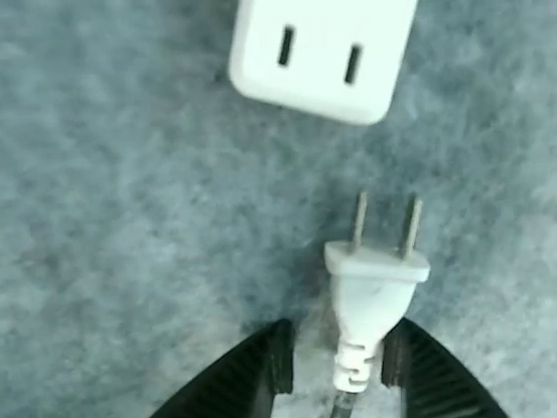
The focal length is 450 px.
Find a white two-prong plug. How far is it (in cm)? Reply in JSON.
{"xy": [374, 281], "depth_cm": 9.6}
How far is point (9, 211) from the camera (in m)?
0.095
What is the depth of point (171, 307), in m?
0.108
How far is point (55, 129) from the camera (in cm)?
9.1
